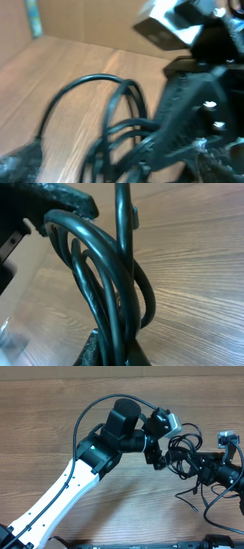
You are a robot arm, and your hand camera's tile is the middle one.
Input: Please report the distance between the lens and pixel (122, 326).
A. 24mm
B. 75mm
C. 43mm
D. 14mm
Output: B
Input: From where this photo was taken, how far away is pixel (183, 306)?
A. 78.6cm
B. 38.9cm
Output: B
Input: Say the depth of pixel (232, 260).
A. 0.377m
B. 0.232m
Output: A
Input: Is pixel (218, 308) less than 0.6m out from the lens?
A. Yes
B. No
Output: A
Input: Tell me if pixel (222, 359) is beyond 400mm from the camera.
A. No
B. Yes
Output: A
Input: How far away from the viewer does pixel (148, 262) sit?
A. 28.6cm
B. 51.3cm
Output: B
